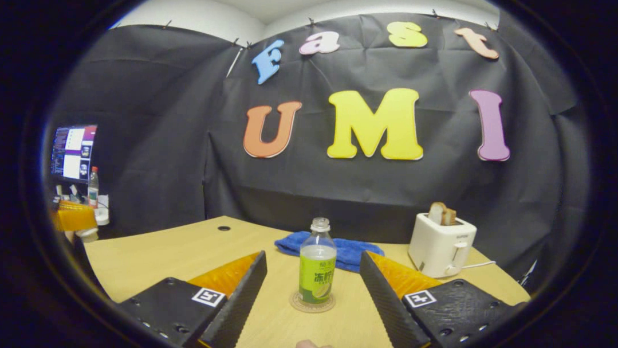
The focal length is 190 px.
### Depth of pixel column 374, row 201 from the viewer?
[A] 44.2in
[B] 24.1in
[B]

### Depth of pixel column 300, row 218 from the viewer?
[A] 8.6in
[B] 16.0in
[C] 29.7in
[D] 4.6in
[C]

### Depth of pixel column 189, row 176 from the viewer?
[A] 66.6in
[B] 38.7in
[B]

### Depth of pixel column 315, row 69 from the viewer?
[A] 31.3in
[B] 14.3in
[A]

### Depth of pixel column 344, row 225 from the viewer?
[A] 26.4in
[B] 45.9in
[A]

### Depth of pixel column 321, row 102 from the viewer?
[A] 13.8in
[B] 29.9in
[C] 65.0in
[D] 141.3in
[B]

